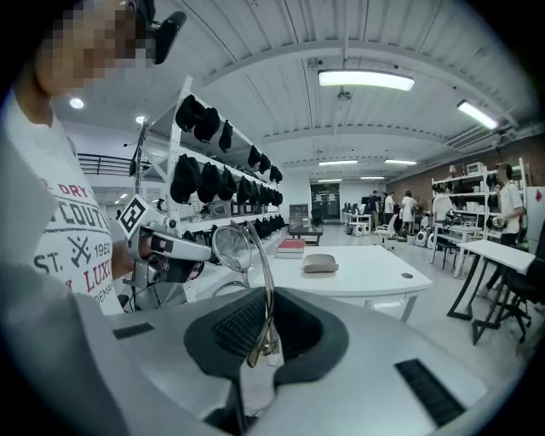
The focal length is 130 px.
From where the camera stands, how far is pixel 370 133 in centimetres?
209.9

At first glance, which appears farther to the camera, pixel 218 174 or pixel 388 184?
pixel 388 184

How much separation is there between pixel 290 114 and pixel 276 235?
2316 mm

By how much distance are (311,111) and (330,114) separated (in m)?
0.406

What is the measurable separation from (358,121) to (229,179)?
9.821 ft

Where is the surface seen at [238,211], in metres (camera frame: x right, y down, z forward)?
(-0.387, -0.110, 1.382)

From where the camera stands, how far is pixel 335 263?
1.973ft

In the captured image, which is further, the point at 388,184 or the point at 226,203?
the point at 388,184

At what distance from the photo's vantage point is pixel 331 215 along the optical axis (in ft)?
16.164

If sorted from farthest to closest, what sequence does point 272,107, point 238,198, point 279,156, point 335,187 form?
1. point 335,187
2. point 279,156
3. point 272,107
4. point 238,198

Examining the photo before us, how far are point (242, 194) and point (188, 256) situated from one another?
37.44 inches

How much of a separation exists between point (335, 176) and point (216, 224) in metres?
5.043

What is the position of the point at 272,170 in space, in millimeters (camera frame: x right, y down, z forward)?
(-31, -795, 1924)

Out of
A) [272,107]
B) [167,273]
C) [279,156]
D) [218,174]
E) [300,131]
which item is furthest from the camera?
[279,156]

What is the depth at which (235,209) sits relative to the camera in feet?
4.222

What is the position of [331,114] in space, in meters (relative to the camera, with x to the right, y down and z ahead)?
(1.107, -2.060, 1.923)

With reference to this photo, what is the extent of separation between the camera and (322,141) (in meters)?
2.999

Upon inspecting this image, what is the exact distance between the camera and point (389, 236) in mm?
2416

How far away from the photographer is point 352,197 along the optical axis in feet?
15.117

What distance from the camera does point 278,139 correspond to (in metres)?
2.717

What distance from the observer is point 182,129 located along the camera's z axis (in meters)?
0.520

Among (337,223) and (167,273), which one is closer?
(167,273)

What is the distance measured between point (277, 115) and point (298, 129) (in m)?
0.708
